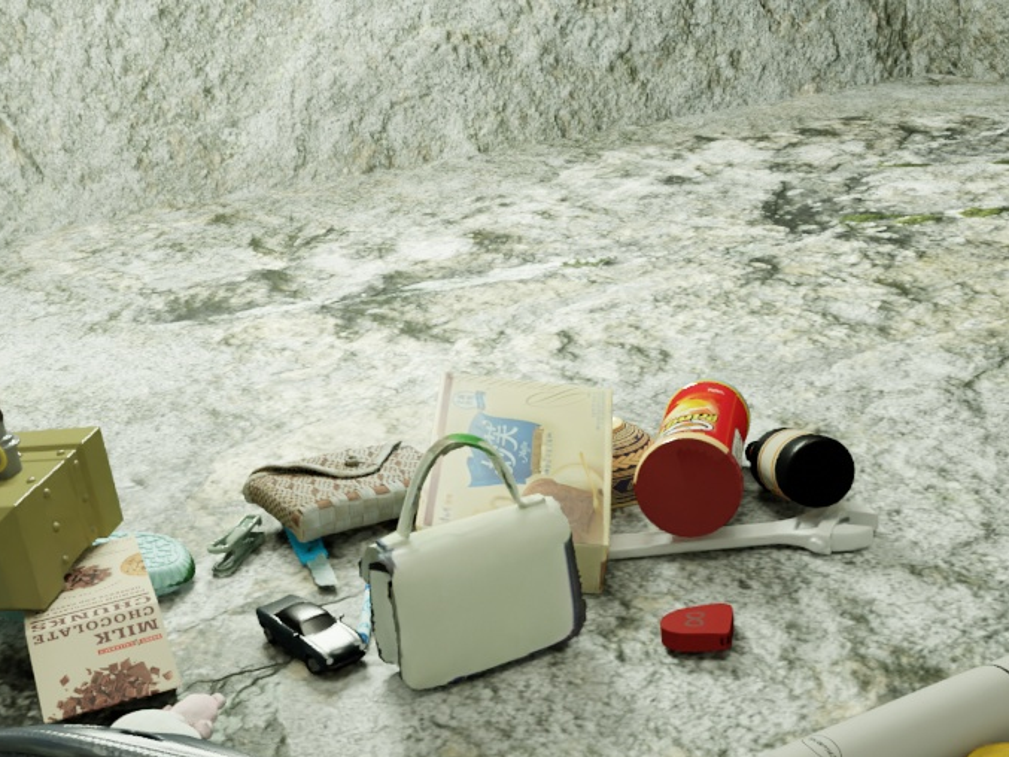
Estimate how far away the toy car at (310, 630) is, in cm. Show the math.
Opposite edges: (266, 603), (351, 664)
Actual size ≈ 8.0 cm
Size in pixels = √((351 - 266)² + (664 - 603)²) = 105 px
Focal length ≈ 1370 px
Distance from the camera = focal length · actual size / size in pixels = 1370 · 8.0 / 105 = 104.4 cm
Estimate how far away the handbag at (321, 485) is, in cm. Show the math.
Opposite edges: (242, 489), (422, 455)
Actual size ≈ 17.0 cm
Size in pixels = √((422 - 242)² + (489 - 455)²) = 183 px
Distance from the camera = focal length · actual size / size in pixels = 1370 · 17.0 / 183 = 127.3 cm
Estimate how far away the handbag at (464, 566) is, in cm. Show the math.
Opposite edges: (456, 433), (456, 681)
Actual size ≈ 17.9 cm
Size in pixels = 681 - 433 = 248 px
Distance from the camera = focal length · actual size / size in pixels = 1370 · 17.9 / 248 = 98.9 cm
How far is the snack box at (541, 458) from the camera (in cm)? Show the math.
Opposite edges: (586, 386), (586, 594)
Actual size ≈ 17.3 cm
Size in pixels = 594 - 386 = 208 px
Distance from the camera = focal length · actual size / size in pixels = 1370 · 17.3 / 208 = 113.9 cm
